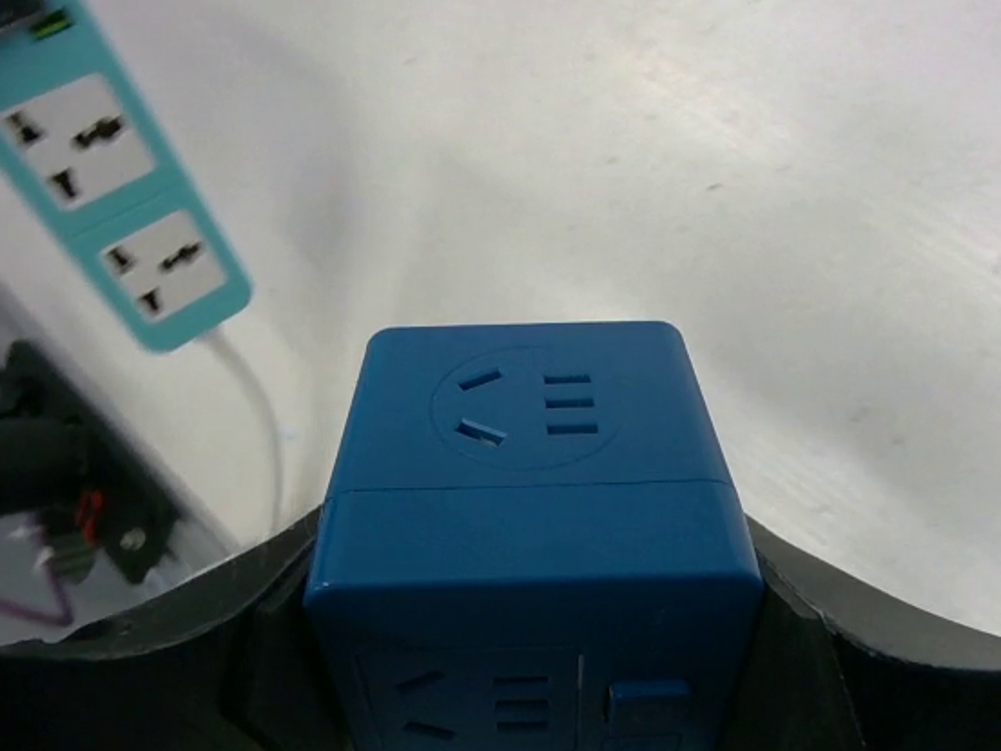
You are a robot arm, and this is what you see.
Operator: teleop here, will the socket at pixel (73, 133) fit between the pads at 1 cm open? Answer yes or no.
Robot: No
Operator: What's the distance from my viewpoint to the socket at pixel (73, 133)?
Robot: About 21.6 cm
